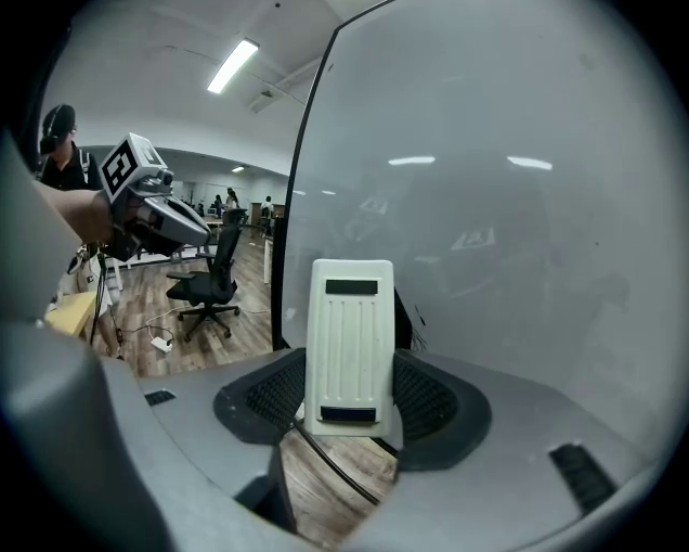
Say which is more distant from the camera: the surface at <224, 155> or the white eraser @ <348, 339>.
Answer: surface at <224, 155>
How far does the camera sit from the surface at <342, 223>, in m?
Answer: 0.232
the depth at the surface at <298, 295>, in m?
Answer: 0.343
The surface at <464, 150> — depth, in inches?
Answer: 4.3
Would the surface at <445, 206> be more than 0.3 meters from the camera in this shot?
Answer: No
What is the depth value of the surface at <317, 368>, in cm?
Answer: 9.1
